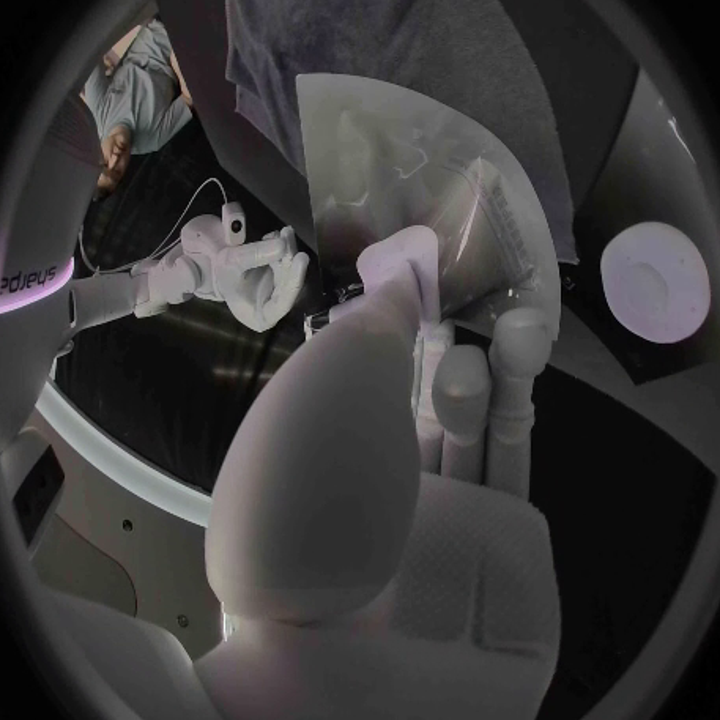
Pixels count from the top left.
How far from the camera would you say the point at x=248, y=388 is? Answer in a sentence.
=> I'd say 135.5 cm.
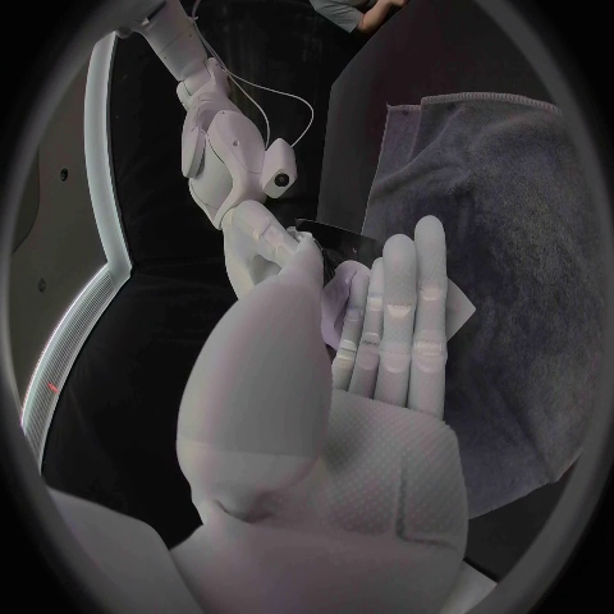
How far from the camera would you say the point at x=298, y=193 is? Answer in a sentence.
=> I'd say 112.7 cm.
